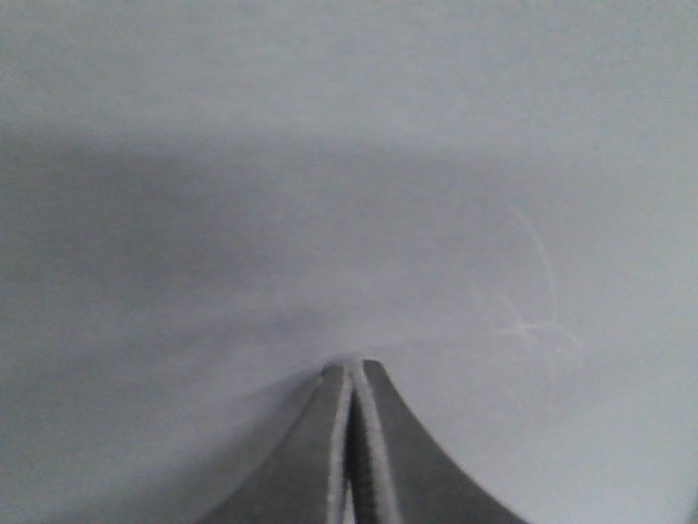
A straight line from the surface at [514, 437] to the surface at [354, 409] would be 0.08 metres long.
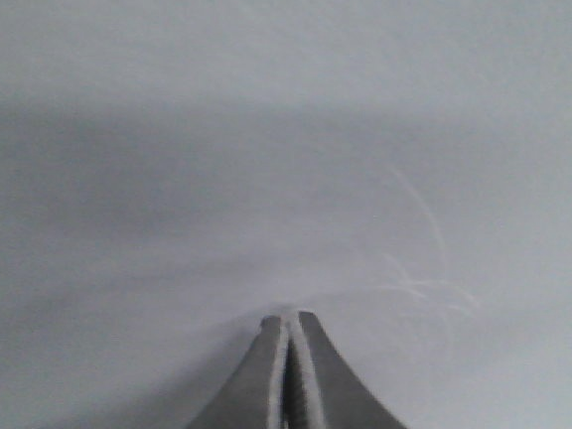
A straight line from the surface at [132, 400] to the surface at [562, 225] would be 0.15 metres long.
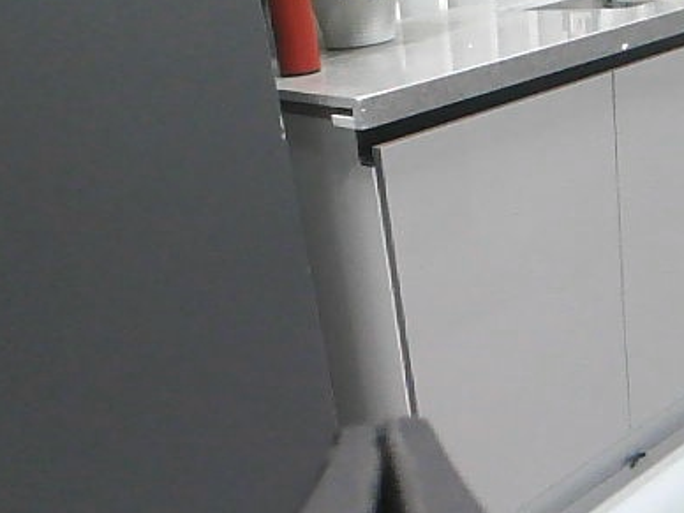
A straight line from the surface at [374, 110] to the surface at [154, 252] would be 0.47 metres long.
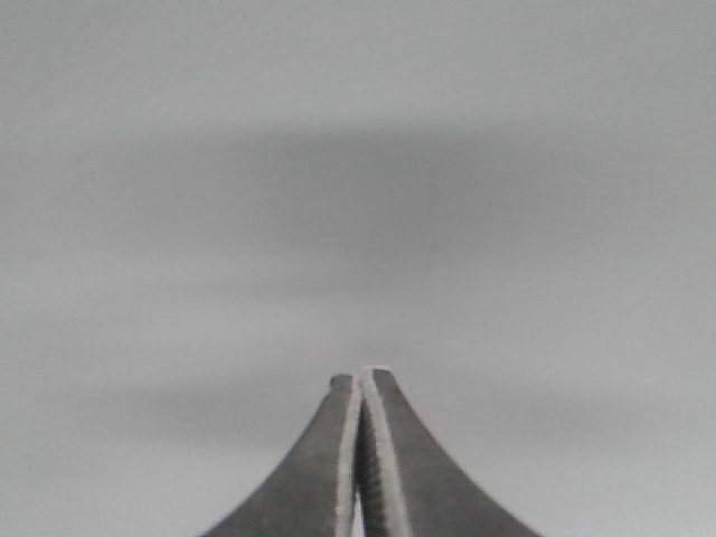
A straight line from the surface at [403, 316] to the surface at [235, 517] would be 0.14 metres long.
